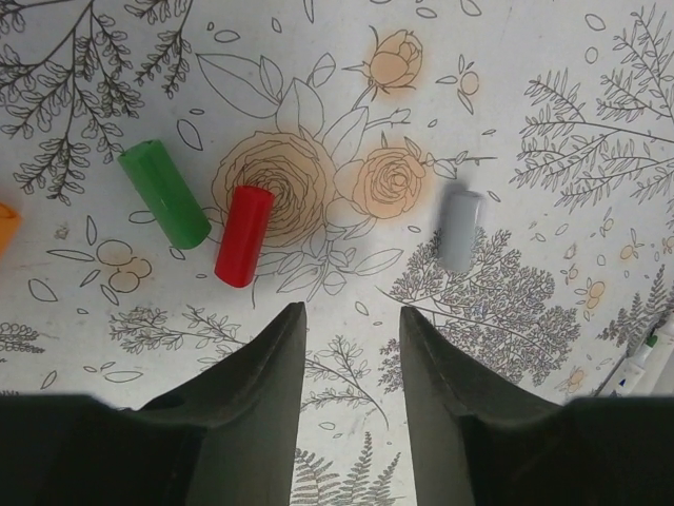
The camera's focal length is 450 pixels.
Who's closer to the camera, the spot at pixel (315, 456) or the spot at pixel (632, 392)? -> spot at pixel (315, 456)
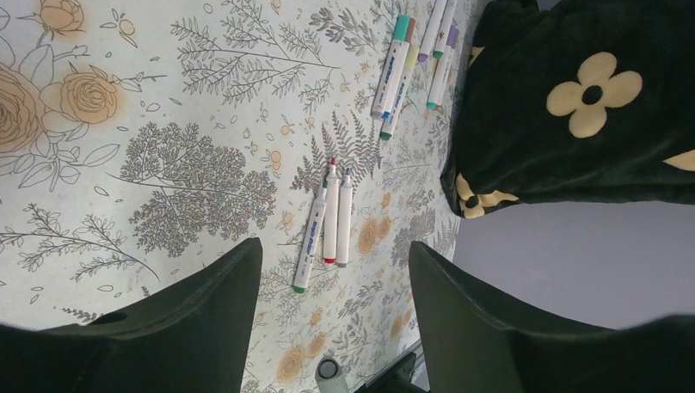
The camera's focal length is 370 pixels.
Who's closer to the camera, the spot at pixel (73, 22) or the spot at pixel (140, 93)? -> spot at pixel (73, 22)
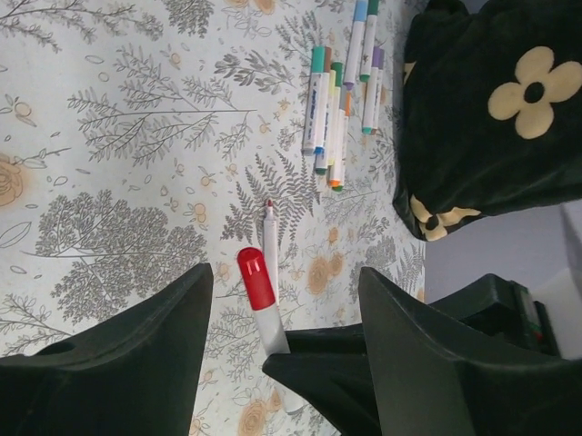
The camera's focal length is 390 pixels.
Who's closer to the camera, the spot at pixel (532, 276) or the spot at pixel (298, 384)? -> spot at pixel (298, 384)
